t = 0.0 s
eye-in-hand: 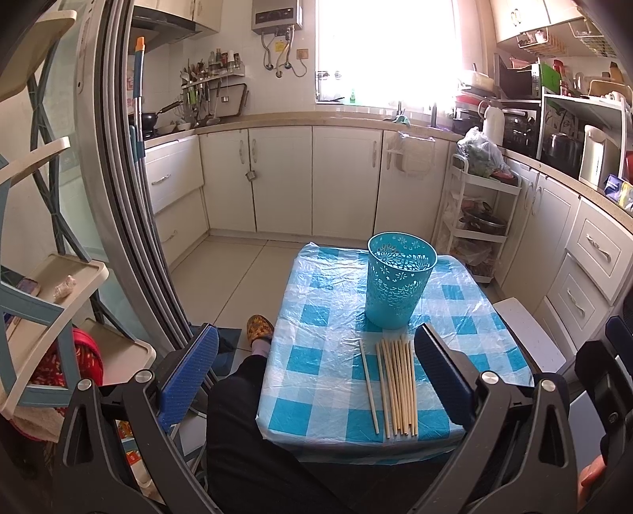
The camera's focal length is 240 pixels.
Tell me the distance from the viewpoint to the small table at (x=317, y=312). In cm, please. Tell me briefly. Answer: The depth is 50 cm.
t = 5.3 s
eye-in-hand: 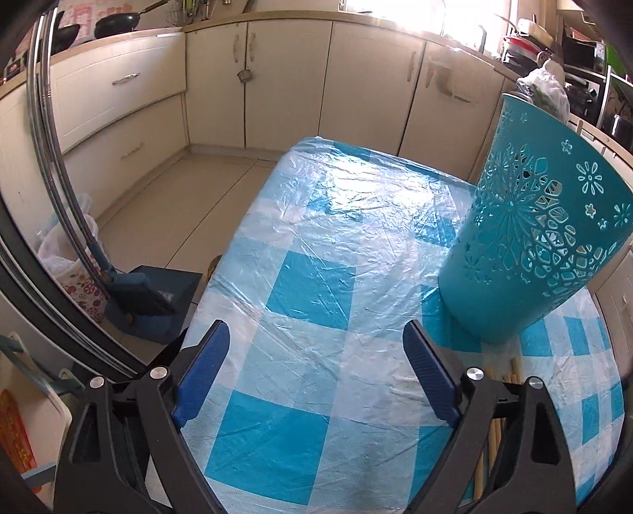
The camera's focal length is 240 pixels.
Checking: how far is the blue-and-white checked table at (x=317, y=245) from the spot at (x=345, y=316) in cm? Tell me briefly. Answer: Best guess: 7 cm.
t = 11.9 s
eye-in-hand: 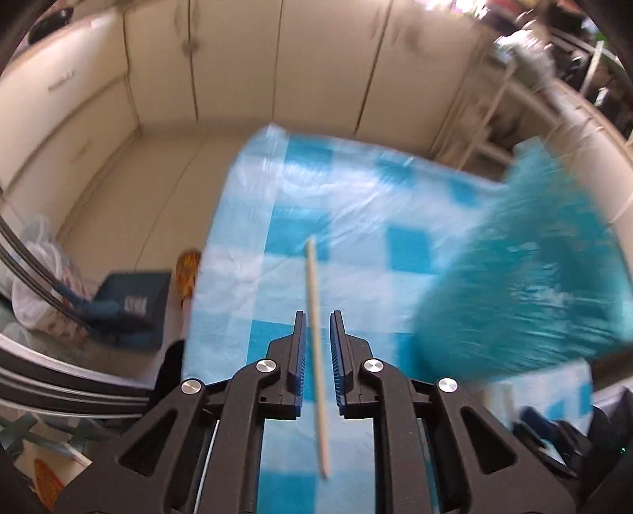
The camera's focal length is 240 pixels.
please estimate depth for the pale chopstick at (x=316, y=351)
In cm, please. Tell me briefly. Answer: The camera is 17 cm from the pale chopstick at (x=316, y=351).
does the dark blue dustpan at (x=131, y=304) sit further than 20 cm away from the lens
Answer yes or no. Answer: yes
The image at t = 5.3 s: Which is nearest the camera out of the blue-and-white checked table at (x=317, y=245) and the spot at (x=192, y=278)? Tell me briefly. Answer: Looks like the blue-and-white checked table at (x=317, y=245).
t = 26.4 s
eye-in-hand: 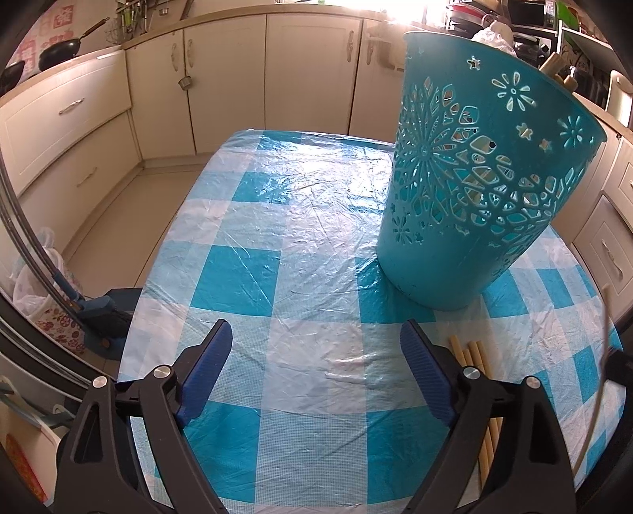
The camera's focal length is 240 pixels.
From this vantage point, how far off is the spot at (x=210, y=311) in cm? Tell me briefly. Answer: Close to 14 cm.
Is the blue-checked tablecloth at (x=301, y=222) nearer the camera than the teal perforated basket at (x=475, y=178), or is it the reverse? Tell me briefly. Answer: The teal perforated basket is closer to the camera.
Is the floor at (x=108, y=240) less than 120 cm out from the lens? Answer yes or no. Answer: yes
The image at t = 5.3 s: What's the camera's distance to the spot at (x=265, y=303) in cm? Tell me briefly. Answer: I'd say 16 cm.
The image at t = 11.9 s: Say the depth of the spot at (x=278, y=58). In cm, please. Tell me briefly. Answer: Around 68 cm.
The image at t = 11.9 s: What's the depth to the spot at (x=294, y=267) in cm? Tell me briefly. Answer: Close to 21 cm.
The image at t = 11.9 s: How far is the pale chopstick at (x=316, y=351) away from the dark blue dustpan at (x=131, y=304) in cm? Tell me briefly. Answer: That's roughly 63 cm.
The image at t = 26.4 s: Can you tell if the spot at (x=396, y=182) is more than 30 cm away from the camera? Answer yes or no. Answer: no
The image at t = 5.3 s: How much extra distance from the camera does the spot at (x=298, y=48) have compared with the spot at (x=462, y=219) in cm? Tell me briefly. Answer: 46 cm.
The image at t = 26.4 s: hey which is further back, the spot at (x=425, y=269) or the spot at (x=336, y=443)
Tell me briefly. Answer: Farther: the spot at (x=425, y=269)
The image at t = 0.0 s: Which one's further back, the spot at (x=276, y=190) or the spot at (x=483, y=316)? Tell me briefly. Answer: Looks like the spot at (x=276, y=190).
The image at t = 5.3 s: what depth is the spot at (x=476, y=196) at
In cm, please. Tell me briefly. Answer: About 14 cm.
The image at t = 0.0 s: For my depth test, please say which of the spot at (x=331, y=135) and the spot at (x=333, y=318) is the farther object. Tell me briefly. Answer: Probably the spot at (x=331, y=135).
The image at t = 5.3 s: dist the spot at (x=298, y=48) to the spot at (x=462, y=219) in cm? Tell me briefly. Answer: The distance is about 95 cm.
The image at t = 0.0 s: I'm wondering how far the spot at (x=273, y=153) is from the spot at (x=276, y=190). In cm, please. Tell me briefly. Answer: The distance is about 22 cm.
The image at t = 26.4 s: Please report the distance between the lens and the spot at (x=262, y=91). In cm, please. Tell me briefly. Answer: Depth: 83 cm.
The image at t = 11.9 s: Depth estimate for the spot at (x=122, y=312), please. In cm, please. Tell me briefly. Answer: Its depth is about 33 cm.
